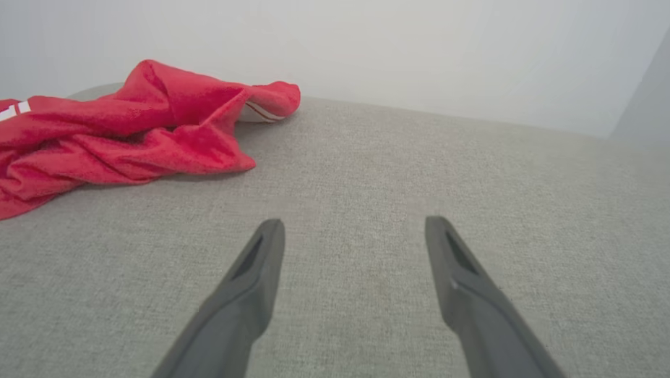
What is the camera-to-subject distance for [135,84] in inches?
12.15

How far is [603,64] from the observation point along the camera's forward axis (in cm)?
63.2

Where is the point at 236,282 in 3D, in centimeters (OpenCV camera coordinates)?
(-2.2, 2.1, 8.1)

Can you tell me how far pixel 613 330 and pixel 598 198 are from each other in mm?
150

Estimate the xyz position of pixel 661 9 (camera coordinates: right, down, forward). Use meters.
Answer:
(0.585, -0.323, 0.573)

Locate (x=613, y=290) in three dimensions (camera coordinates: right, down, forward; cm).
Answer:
(19.8, 7.2, 23.2)

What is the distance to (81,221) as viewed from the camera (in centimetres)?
25.7

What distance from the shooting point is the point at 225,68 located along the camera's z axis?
69.4cm

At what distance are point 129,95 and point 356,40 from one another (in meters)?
0.443

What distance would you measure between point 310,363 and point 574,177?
0.319 meters

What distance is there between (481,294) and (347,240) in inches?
7.21

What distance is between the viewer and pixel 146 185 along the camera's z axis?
0.959 feet

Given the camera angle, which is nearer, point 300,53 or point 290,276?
point 290,276

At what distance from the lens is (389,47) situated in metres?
0.649

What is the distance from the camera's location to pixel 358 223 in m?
0.268

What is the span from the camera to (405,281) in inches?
9.07

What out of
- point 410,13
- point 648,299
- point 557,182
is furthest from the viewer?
point 410,13

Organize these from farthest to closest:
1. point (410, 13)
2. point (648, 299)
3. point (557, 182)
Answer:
point (410, 13) > point (557, 182) > point (648, 299)

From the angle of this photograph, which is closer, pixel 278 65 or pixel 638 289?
pixel 638 289

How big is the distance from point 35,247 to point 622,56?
884 mm

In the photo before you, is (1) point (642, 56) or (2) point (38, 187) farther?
(1) point (642, 56)

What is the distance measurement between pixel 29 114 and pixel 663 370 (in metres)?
0.465

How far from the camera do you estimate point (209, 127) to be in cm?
27.6
